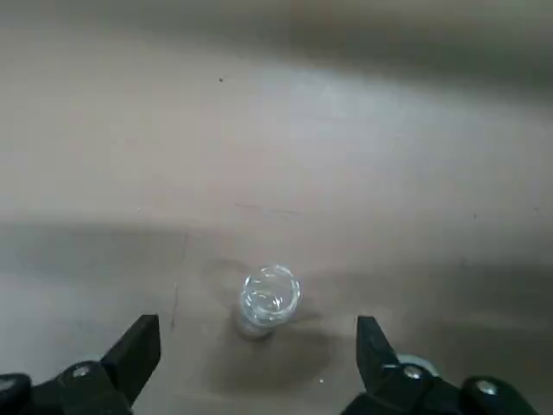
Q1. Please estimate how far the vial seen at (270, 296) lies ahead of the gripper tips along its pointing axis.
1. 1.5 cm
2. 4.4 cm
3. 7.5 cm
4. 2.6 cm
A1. 2.

